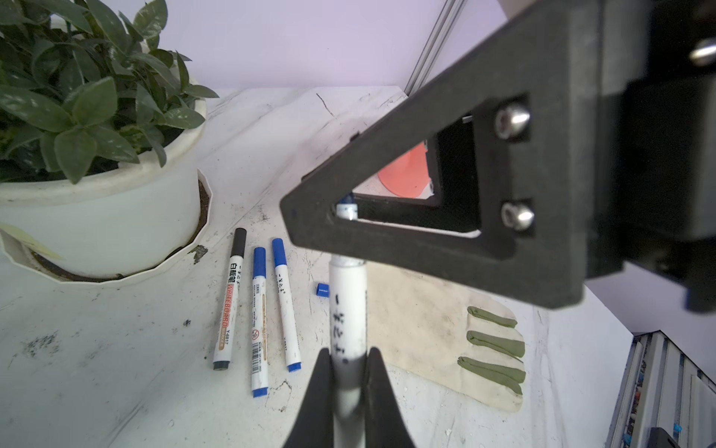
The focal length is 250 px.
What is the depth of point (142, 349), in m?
0.219
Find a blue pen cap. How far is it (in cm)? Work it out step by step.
Pixel: (259, 252)
Opposite edges: (259, 246), (259, 276)
Size in pixels = 276 − 246 = 30 px
True size ≈ 3.2 cm
Depth = focal length × true size ÷ size in pixels = 250 × 3.2 ÷ 30 = 26.7 cm
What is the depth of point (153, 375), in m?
0.212
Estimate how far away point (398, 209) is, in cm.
11.6
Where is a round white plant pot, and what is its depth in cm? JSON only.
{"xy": [105, 226], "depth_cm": 17.8}
